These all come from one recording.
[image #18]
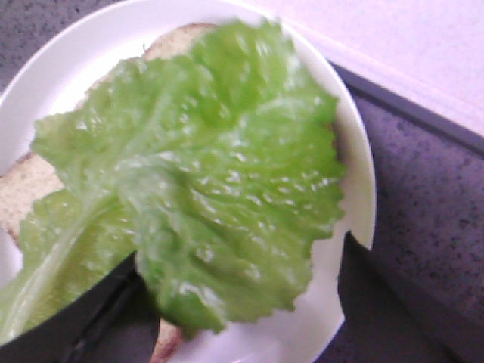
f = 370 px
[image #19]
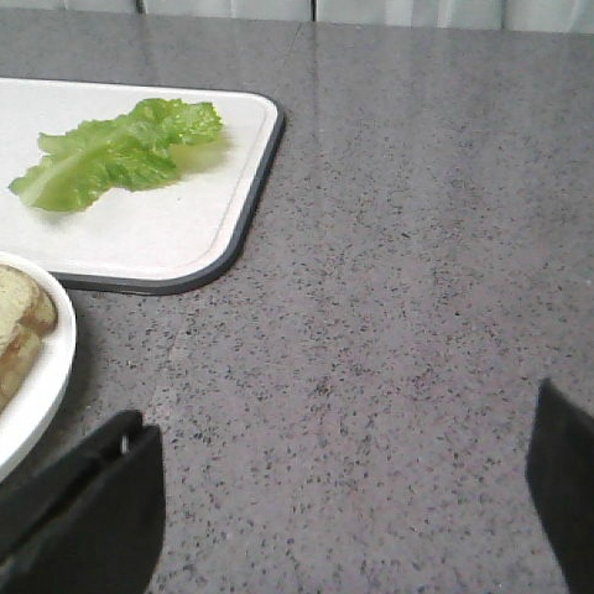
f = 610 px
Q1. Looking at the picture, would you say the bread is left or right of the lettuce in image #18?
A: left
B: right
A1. A

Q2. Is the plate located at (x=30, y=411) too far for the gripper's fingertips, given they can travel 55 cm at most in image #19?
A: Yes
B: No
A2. B

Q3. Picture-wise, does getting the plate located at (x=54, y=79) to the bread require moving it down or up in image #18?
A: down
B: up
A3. A

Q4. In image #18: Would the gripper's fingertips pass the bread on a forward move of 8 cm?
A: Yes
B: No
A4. A

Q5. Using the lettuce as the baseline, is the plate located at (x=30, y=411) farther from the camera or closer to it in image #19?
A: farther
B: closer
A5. B

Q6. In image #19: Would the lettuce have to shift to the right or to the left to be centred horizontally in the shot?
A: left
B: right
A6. B

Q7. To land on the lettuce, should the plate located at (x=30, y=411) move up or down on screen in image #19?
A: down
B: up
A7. B

